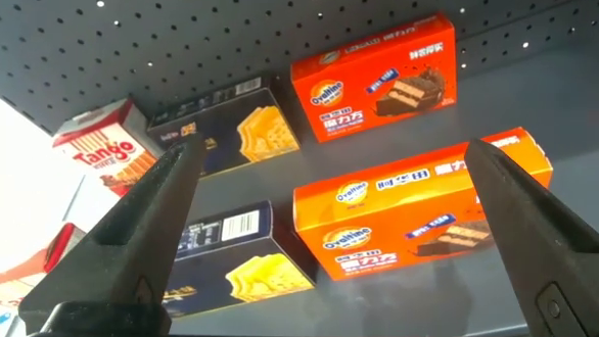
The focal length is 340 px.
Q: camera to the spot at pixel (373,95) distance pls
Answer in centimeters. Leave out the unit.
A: 39.0
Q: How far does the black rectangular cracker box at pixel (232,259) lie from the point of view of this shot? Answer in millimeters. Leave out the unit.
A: 265
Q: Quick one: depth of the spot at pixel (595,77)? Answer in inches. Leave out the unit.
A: 14.0
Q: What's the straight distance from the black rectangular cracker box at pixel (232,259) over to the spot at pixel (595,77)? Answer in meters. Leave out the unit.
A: 0.424
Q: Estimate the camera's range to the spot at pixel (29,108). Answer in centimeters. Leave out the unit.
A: 42.8
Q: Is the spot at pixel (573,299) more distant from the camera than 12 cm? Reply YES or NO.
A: NO
